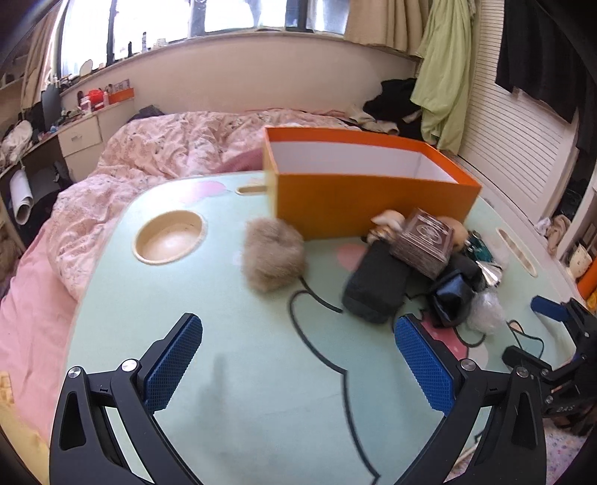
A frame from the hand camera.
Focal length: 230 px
Who's closer to the camera, point (294, 279) or point (301, 378)?
(1) point (301, 378) (2) point (294, 279)
(1)

Estimate how far from the lens point (335, 68) is.
(1) 22.3 in (2) 64.4 in (3) 37.9 in
(3)

Depth check: which is nearer the camera, point (369, 143) or point (406, 67)?
(1) point (369, 143) (2) point (406, 67)
(1)

I'm trying to tell which is farther from the camera, point (354, 297) or point (224, 184).
(1) point (354, 297) (2) point (224, 184)
(2)

